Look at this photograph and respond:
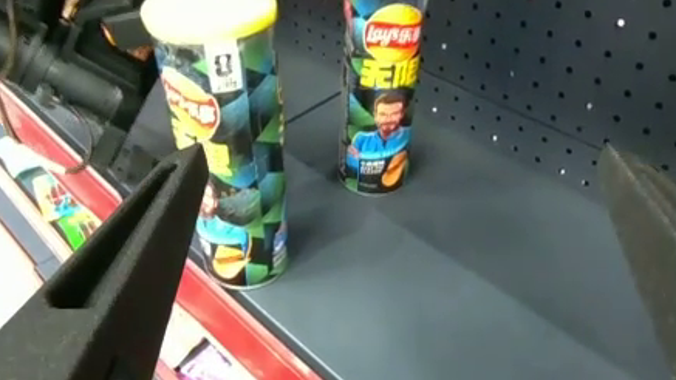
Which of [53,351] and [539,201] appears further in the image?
[539,201]

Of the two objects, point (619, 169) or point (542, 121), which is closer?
point (619, 169)

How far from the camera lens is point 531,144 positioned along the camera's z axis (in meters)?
0.485

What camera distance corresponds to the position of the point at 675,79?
0.371 meters

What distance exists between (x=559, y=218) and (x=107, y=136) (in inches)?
15.09

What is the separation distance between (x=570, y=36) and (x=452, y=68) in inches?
4.91

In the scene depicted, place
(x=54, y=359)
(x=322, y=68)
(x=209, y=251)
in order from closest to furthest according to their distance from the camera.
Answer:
1. (x=54, y=359)
2. (x=209, y=251)
3. (x=322, y=68)

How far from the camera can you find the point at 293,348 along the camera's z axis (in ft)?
1.157

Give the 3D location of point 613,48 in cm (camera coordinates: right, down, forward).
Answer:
(21.7, -11.1, 38.8)

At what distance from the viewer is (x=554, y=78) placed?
43.5 centimetres

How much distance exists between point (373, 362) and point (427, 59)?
31.8 centimetres

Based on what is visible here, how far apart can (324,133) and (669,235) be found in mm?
446

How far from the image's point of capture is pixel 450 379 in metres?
0.334

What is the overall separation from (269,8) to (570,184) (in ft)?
1.137

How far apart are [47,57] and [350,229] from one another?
0.261 metres

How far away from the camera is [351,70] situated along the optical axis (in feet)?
1.244

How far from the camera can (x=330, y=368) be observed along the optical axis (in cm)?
33.8

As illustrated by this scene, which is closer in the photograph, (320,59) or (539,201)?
(539,201)

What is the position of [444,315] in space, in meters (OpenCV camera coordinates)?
(0.079, 0.093, 0.371)

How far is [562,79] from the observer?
1.414ft

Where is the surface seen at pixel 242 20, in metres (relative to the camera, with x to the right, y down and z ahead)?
(-0.046, -0.082, 0.248)

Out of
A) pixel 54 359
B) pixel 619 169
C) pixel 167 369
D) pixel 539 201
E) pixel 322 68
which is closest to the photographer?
pixel 54 359

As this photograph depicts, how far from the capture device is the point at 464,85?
0.506 metres
